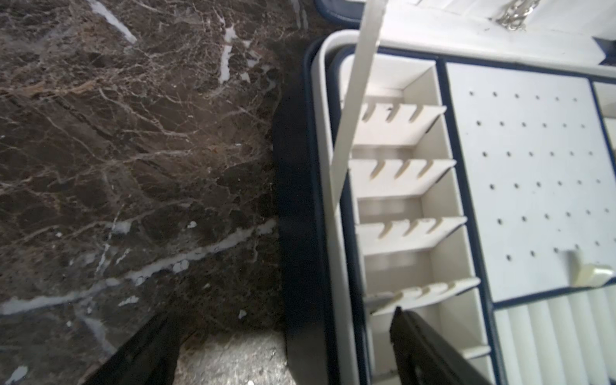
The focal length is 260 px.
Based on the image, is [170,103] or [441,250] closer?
[441,250]

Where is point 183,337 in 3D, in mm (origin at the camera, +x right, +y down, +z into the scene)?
(-64, 69, 134)

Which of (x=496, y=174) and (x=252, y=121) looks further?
(x=252, y=121)

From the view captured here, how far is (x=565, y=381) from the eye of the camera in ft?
0.396

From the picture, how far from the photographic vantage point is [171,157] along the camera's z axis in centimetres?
14.1

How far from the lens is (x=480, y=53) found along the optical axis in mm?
133

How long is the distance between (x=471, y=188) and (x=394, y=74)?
0.057 metres

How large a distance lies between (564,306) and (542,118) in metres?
0.082

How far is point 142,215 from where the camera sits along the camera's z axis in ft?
0.435

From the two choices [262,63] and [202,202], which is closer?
[202,202]

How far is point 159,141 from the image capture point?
0.139 m

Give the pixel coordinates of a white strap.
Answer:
(359, 69)

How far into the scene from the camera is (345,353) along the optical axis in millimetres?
87

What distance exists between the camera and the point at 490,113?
12.8 cm

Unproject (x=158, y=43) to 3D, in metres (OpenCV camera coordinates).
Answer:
(-0.091, -0.084, 0.145)

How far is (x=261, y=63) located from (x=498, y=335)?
0.177m

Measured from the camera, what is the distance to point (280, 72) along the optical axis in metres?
0.171

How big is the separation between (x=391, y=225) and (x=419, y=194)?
0.118 ft
